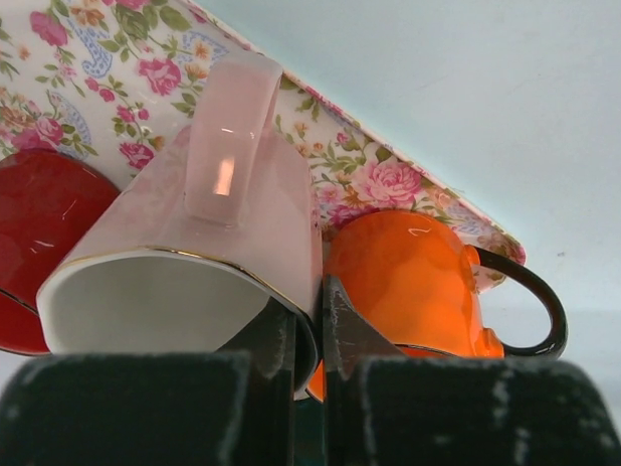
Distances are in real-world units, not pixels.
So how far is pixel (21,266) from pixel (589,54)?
10.0 inches
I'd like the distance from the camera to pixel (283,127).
7.5 inches
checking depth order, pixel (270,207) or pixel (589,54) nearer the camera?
pixel (270,207)
